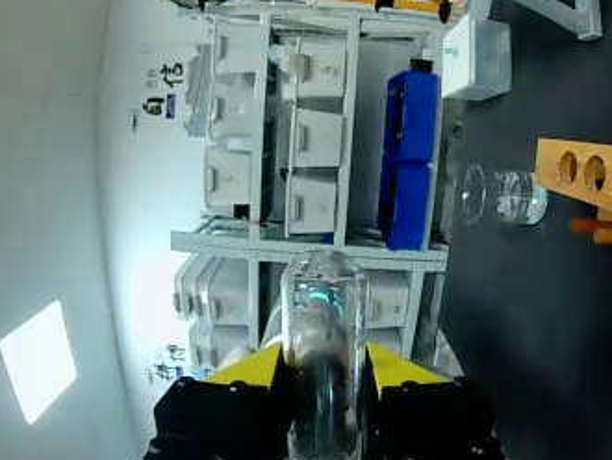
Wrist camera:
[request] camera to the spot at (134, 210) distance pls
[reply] 2.54 m.
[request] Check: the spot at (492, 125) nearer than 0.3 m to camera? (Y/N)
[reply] N.
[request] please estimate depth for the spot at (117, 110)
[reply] 2.37 m.
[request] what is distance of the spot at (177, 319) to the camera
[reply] 2.72 m.
